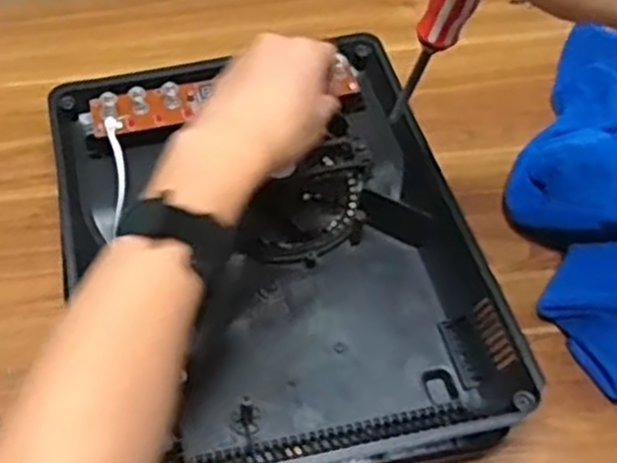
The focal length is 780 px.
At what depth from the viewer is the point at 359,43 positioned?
651 millimetres

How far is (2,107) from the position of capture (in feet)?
2.169

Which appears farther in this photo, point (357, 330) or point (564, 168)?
point (564, 168)

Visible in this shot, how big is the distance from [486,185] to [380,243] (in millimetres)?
113

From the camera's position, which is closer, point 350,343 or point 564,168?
point 350,343

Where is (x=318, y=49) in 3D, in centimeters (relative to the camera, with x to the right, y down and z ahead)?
(0.5, -11.2, 49.1)

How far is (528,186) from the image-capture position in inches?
24.81

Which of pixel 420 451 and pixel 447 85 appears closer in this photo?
pixel 420 451

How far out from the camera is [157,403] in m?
0.351

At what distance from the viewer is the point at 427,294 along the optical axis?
55.9 cm

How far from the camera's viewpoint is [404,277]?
568 mm

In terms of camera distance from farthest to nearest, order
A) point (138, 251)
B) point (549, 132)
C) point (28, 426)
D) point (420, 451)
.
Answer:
point (549, 132)
point (420, 451)
point (138, 251)
point (28, 426)

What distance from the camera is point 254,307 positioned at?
1.777 feet

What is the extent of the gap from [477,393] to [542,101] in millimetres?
298

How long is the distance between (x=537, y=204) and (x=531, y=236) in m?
0.025

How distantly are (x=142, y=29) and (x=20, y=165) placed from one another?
192 mm

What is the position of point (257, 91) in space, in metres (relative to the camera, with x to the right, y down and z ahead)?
(-0.030, -0.080, 0.451)

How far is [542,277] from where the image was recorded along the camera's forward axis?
59.3 centimetres

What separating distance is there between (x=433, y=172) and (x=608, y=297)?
0.469 feet

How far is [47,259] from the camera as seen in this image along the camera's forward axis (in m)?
0.574

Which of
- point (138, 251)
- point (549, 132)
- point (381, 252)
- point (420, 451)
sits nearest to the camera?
point (138, 251)

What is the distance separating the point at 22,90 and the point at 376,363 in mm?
392

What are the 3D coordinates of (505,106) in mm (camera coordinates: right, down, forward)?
(165, -106, 697)
